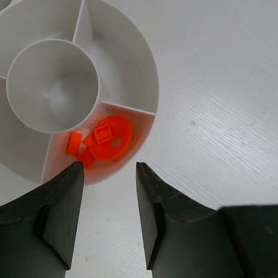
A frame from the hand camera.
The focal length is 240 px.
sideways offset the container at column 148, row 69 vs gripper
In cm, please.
3.0 to the right

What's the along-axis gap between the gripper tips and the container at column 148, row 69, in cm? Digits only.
8.0

